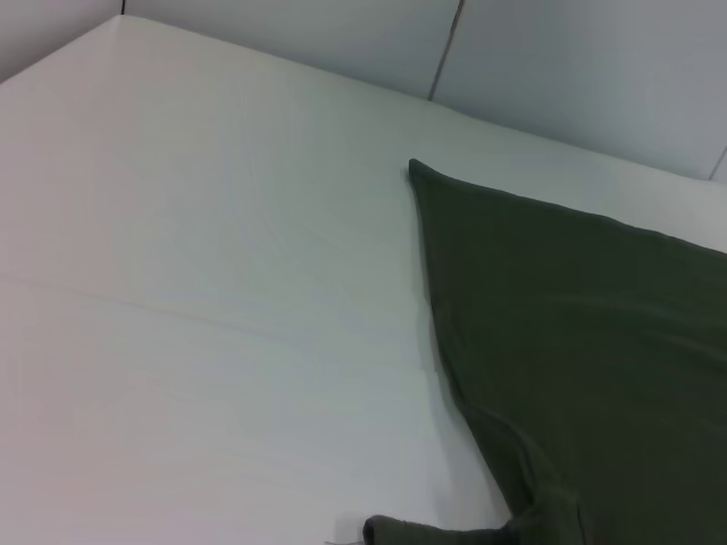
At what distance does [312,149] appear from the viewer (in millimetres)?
601

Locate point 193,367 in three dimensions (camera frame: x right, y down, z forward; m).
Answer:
(-0.071, 0.039, 0.303)

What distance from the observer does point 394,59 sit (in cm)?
84.5

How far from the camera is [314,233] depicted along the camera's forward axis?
0.45m

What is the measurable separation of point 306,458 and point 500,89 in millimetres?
692

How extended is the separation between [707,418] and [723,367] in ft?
0.24

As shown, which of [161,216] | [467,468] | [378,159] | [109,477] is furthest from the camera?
[378,159]

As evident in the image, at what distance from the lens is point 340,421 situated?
0.973ft

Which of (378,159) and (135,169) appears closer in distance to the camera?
(135,169)

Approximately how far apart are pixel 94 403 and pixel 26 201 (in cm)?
17.2

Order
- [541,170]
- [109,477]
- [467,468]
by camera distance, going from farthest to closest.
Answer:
1. [541,170]
2. [467,468]
3. [109,477]

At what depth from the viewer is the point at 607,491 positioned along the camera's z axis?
30.2 centimetres

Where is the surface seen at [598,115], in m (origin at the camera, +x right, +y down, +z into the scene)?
(0.304, -0.205, 0.877)

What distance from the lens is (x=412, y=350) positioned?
36.3 cm

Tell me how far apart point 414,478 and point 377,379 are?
6.2 centimetres

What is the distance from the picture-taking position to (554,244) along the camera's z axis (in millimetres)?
553

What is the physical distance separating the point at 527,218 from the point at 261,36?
423mm

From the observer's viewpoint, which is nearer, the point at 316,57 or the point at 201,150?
the point at 201,150

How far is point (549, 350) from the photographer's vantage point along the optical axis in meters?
0.40

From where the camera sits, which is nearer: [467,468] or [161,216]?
[467,468]

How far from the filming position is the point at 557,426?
33.4 cm

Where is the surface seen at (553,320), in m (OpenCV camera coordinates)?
(0.123, 0.027, 0.435)

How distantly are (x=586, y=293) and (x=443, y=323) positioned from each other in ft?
0.47
